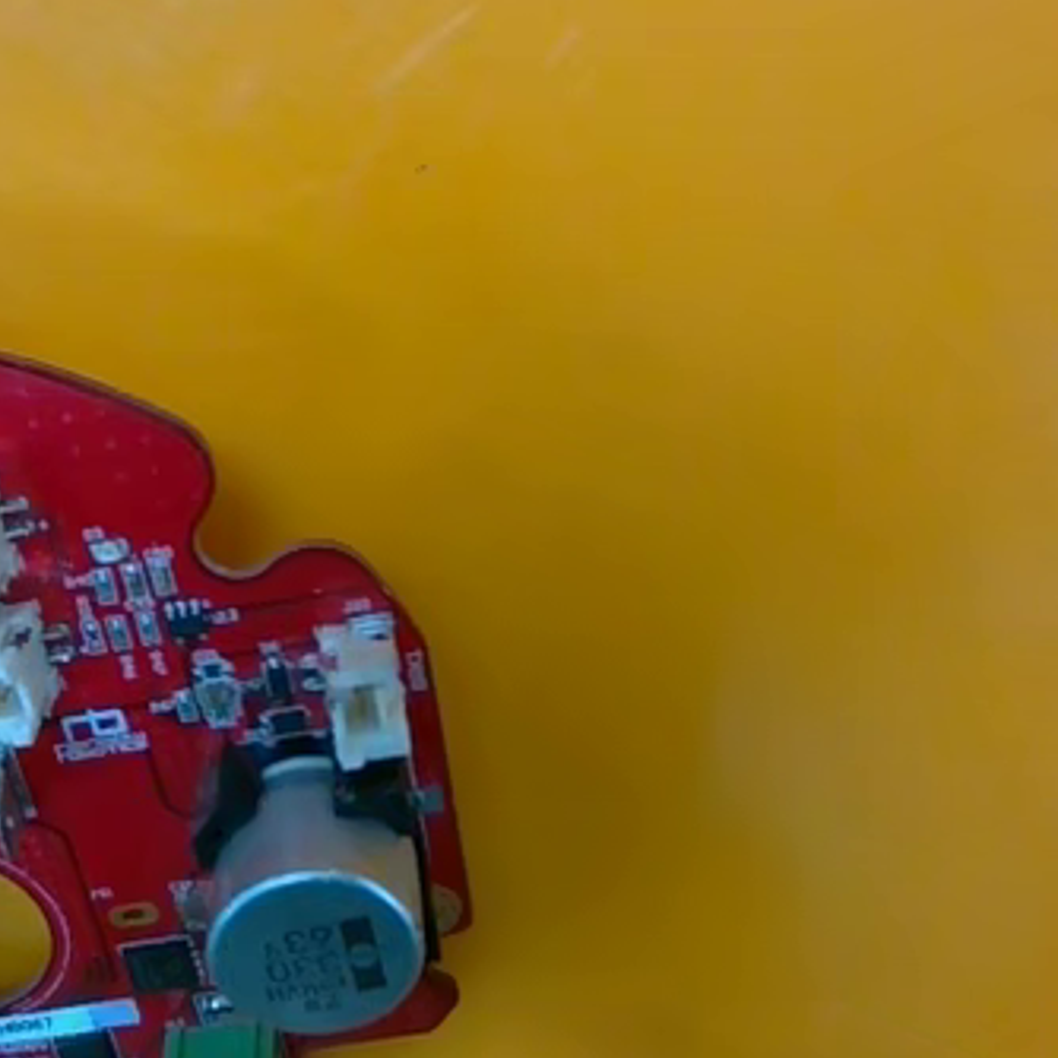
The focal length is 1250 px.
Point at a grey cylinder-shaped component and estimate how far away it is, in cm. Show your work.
Pixel: (299, 917)
Edge pixels: (315, 758), (315, 1031)
Apparent size = 1031 - 758 = 273 px
Real size ≈ 2.1 cm
Distance from the camera = focal length · real size / apparent size = 1250 · 2.1 / 273 = 9.6 cm
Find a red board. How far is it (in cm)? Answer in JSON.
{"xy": [112, 796], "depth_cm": 10.4}
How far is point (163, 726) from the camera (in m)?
0.101
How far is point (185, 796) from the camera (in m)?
0.104
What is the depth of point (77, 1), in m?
0.093
